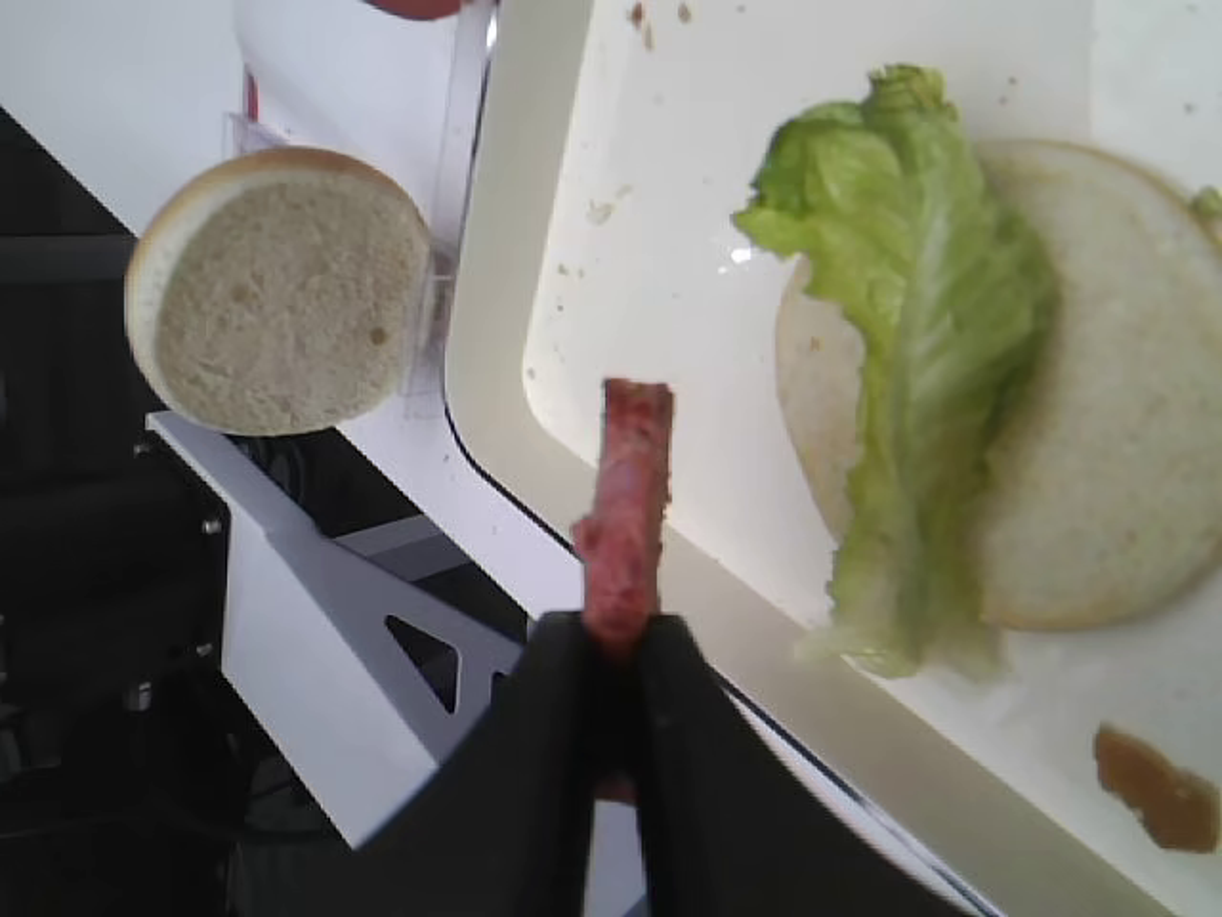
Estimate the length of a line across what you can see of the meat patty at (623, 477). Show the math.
Real size: about 3.7 cm
Opposite edges: (607, 655), (632, 381)
Size in the image = sqrt((632 - 607)^2 + (655 - 381)^2) = 275 px
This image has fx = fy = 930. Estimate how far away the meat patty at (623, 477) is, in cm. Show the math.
Depth = focal length * real size / size in the image = 930 * 3.7 / 275 = 12.5 cm
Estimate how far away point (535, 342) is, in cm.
28.7
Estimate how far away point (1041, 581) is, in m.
0.18
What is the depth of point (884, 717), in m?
0.22
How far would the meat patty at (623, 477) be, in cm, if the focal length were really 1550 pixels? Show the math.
Depth = focal length * real size / size in the image = 1550 * 3.7 / 275 = 20.9 cm
